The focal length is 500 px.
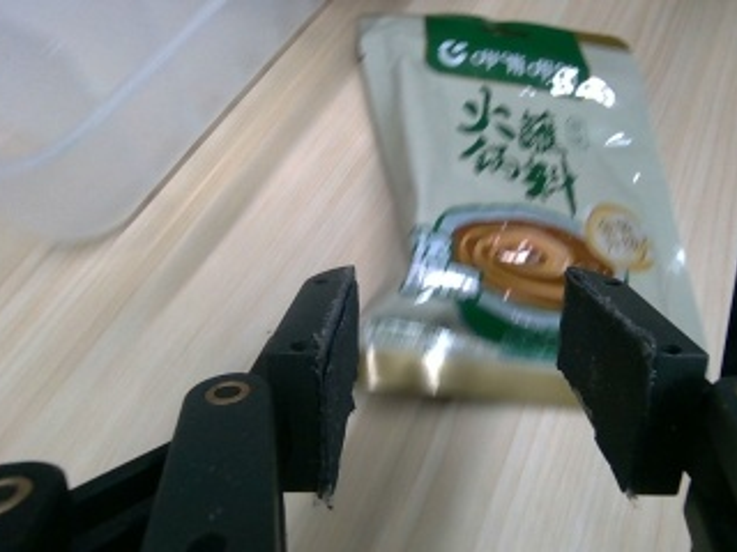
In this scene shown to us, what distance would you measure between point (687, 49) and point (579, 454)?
0.207m

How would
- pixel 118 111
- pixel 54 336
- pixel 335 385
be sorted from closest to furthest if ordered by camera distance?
pixel 335 385 < pixel 118 111 < pixel 54 336

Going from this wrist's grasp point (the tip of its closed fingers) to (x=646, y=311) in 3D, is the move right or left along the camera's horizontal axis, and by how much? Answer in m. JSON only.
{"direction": "right", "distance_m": 0.025}

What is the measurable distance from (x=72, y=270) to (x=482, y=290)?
0.433 feet

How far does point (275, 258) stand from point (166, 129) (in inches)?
2.08

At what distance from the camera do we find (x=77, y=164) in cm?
13.6

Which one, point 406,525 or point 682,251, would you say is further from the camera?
point 682,251

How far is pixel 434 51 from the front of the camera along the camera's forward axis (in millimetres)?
205

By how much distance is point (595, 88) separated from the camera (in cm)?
20.9

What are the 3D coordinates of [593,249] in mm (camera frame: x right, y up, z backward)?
(78, 9, -168)

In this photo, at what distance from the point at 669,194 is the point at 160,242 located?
7.65 inches

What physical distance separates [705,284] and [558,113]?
89mm

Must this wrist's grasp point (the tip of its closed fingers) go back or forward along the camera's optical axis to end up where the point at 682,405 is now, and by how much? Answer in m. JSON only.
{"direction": "back", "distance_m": 0.044}

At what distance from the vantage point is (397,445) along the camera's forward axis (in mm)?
150

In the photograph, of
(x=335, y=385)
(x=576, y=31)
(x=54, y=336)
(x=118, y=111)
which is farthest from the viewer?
(x=576, y=31)

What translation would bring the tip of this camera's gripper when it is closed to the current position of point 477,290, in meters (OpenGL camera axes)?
(0.012, 0.003, -0.037)

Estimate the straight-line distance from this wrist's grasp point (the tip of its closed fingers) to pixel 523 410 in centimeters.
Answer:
6.3

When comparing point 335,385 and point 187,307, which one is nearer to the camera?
point 335,385

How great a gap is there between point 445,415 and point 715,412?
9.8 cm

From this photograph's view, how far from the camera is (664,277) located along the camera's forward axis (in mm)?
171

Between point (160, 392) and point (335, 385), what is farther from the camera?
point (160, 392)

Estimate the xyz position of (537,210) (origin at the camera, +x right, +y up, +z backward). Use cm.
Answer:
(6.0, 2.3, -17.2)

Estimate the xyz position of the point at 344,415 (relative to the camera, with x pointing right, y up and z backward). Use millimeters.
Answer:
(-4, -24, -88)

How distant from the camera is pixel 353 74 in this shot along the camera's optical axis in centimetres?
21.3

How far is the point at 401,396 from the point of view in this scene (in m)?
0.156

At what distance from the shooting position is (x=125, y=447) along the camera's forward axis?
0.149m

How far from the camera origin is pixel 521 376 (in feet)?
0.495
